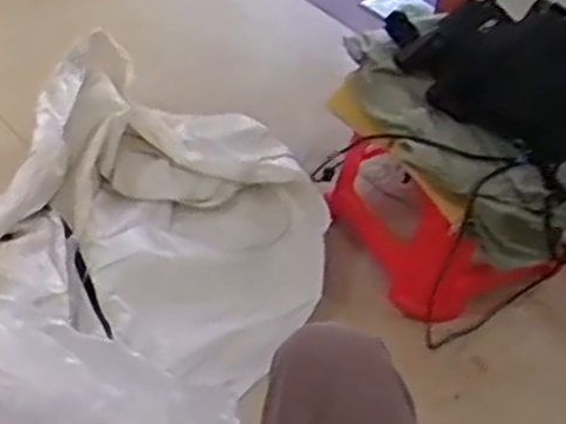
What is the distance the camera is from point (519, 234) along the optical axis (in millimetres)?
1118

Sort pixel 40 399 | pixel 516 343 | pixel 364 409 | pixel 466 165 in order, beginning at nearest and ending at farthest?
pixel 364 409 < pixel 40 399 < pixel 466 165 < pixel 516 343

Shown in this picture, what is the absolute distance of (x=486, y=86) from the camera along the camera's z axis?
1.220 m

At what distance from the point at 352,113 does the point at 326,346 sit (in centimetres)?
61.0

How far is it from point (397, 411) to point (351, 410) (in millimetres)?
37

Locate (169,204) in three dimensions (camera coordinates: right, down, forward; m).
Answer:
(-0.196, -0.012, 1.411)

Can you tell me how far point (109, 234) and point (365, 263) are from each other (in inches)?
16.77

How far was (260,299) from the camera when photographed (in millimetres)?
1286

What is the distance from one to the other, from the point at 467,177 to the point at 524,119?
0.149m

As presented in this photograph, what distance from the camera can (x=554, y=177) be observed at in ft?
3.780

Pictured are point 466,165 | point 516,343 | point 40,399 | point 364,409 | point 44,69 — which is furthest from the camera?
point 44,69

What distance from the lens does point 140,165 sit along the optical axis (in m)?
1.459

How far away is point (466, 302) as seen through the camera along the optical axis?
132.1 cm

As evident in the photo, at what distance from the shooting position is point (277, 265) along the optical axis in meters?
1.341

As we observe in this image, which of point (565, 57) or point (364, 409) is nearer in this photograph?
point (364, 409)

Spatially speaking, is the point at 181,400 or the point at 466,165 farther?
the point at 466,165

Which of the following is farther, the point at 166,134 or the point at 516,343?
the point at 166,134

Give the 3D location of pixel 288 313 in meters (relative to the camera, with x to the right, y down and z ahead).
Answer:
(0.009, 0.157, 1.275)

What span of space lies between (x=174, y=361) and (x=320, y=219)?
1.147ft

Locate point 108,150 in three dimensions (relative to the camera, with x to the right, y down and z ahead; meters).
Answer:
(-0.303, -0.107, 1.409)

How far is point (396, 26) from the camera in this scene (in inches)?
53.03

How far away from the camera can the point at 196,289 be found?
126.9 cm

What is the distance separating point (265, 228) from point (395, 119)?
1.027 feet
